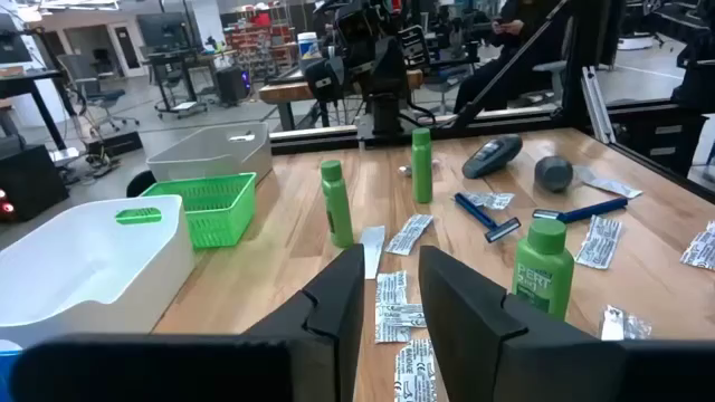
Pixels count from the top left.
the small green bottle at x=420, y=133 left-right relation to gripper: right
distance from camera to the small green bottle at x=420, y=133: 45.4 centimetres
